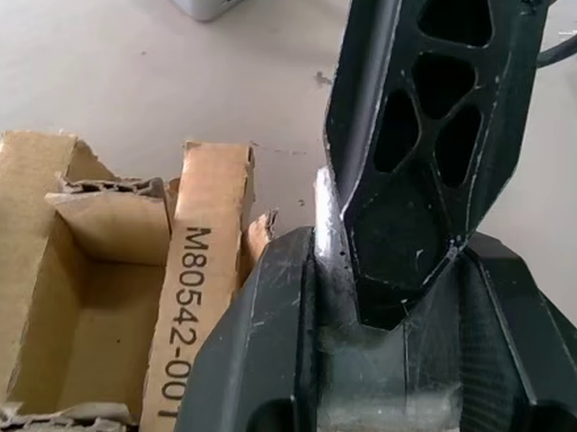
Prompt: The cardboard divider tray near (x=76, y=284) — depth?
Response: 14.1 cm

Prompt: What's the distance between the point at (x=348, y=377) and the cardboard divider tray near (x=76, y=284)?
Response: 9.0 cm

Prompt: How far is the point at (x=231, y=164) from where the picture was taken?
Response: 13.3 cm

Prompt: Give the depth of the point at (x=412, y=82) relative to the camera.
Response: 6.2 cm

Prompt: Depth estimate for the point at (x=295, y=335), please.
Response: 6.6 cm

